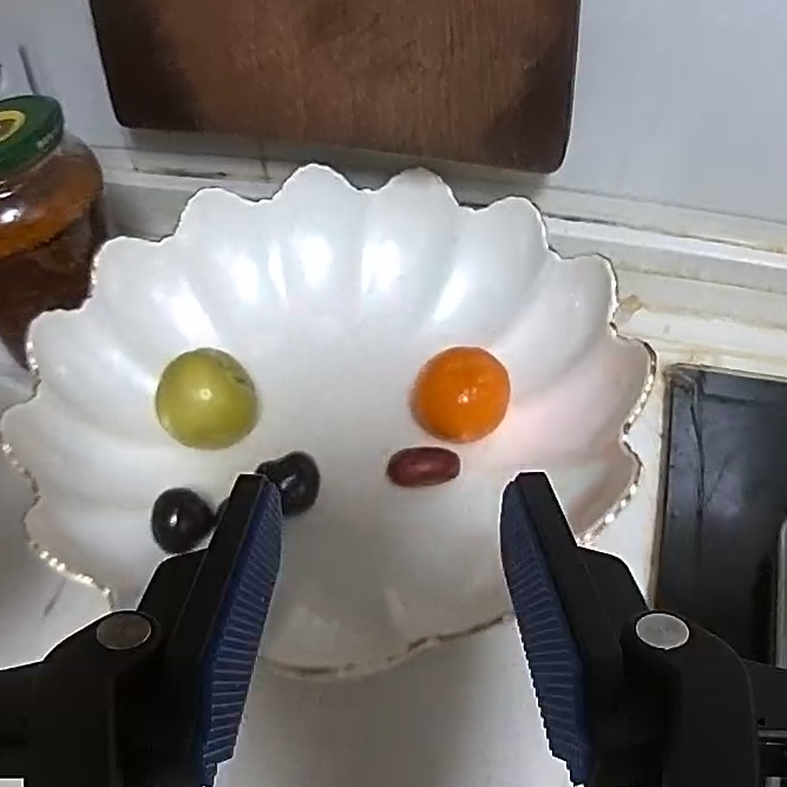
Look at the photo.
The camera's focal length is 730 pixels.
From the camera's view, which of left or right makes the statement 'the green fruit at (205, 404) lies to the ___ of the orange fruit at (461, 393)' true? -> left
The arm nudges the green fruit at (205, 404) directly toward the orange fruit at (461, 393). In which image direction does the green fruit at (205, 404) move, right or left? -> right
